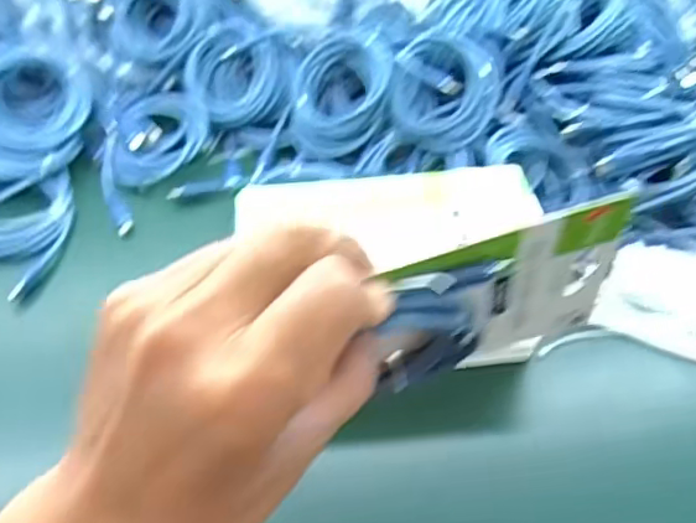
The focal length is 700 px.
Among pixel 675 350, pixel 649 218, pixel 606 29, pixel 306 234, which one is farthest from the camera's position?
pixel 606 29

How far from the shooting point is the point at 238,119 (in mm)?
575

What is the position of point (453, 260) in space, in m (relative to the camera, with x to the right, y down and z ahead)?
(0.038, 0.000, 0.251)

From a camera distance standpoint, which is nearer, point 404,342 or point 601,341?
point 404,342

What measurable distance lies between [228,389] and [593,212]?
14.9 centimetres

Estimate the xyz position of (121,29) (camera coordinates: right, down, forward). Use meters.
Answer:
(-0.194, -0.200, 0.603)

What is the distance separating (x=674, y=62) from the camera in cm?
53.6

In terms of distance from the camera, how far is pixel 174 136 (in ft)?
1.891

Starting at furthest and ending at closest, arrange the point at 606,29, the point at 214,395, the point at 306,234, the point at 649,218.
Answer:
the point at 606,29
the point at 649,218
the point at 306,234
the point at 214,395

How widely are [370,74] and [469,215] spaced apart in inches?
6.61

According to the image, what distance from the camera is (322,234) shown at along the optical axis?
22.1 centimetres

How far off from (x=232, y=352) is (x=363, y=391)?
0.074 m

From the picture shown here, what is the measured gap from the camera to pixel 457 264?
0.252 metres

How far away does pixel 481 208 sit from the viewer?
0.431 metres

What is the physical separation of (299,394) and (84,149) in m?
0.439

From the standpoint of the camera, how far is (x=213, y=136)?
0.581 meters

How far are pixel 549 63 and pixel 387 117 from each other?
13.5 centimetres

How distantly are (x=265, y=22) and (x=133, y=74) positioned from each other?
0.125 metres

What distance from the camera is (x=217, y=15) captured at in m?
0.616

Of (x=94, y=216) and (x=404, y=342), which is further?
(x=94, y=216)

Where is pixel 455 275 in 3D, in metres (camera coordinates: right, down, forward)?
(0.039, 0.005, 0.253)

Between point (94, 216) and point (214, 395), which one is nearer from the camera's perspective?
point (214, 395)

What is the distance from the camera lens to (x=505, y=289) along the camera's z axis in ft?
0.939
